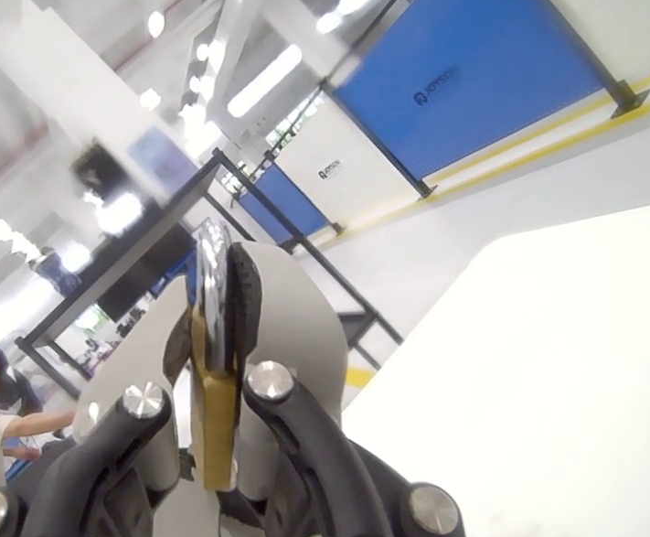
> depth from camera for the brass lock at (218,408)
Report lengths in meters. Digits only.
0.10
> depth from camera for the spot at pixel (504,458)
Report lengths in meters. Digits only.
0.39
> What's the depth of the spot at pixel (354,321) in this frame? Report lengths in meters. Digits only.
1.48
> What's the camera depth reading for the spot at pixel (597,416)? Report lengths in meters. Digits only.
0.37
> I'd like the distance from the camera to the spot at pixel (458,44). Report lengths in meters. Digits only.
2.55
> Tell me the distance between the camera and the spot at pixel (522,82). Report lengths in meters. Digits only.
2.52
> Estimate the camera's range to the spot at pixel (52,184). Report lengths in meters. Digits only.
4.81
> how far away is the spot at pixel (429,128) from the camera in this shot
Report lengths in meters. Digits only.
3.12
